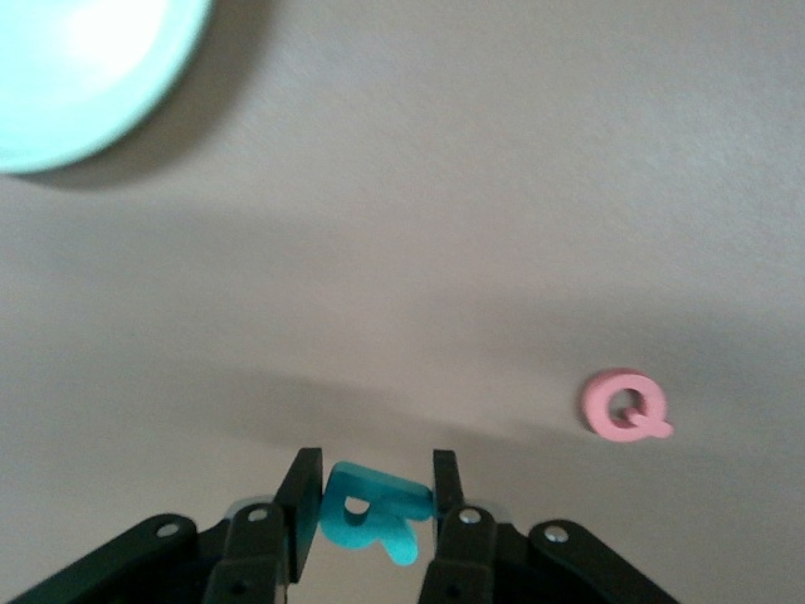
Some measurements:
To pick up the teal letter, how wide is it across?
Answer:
about 2.8 centimeters
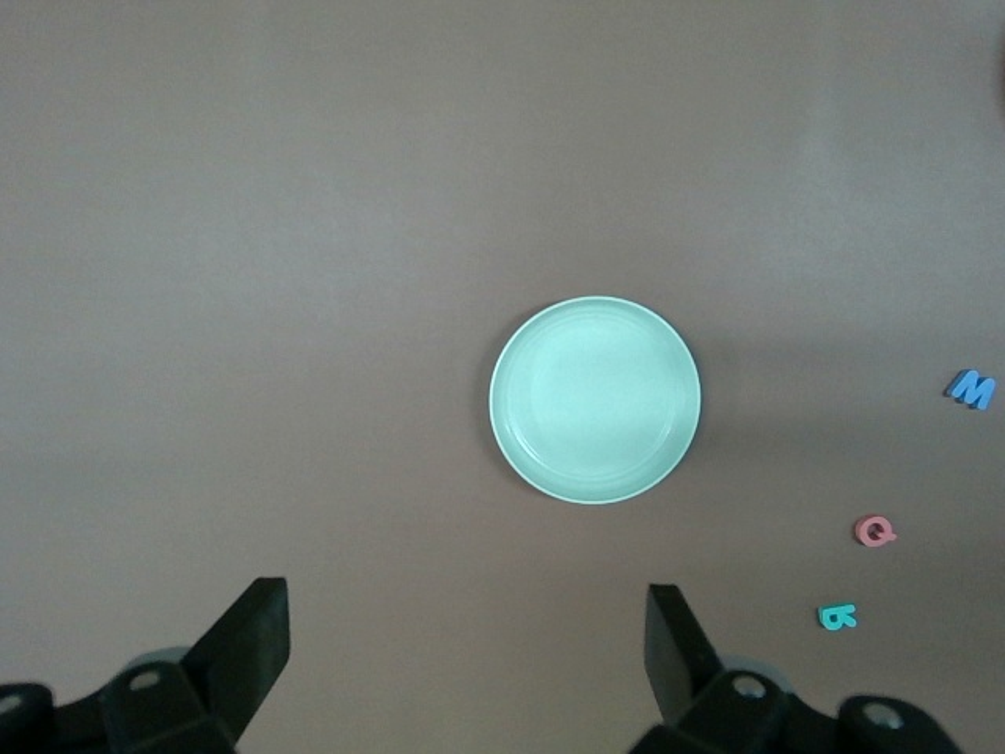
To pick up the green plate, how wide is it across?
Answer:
about 20.0 centimeters
